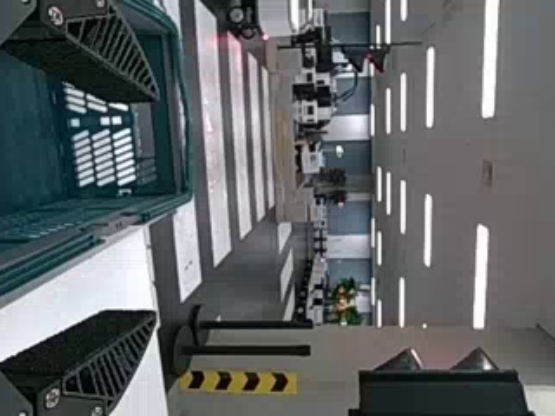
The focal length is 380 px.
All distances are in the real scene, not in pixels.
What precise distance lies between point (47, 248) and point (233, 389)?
99.66 inches

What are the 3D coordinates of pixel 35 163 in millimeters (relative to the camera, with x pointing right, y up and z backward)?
(-264, 49, -422)

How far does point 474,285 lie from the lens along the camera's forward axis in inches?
168.66

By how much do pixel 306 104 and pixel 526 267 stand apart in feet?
21.78

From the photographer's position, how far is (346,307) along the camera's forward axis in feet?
32.48

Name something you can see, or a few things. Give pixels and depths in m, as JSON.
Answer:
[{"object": "crate", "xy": [176, 111], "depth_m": 0.438}]

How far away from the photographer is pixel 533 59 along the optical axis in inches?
114.83

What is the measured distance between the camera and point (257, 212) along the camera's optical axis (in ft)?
17.01

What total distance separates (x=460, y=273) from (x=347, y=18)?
29.030 feet

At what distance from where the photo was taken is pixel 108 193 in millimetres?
464

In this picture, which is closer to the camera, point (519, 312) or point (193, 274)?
point (193, 274)

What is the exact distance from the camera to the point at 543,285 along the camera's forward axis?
282.9 cm

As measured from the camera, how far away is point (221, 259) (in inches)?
138.89

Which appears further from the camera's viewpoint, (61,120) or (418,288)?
(418,288)

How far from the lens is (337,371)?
8.323 ft

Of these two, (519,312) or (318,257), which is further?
(318,257)

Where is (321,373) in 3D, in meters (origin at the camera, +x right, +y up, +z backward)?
(0.300, -1.118, -2.521)

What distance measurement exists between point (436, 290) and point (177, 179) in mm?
6192
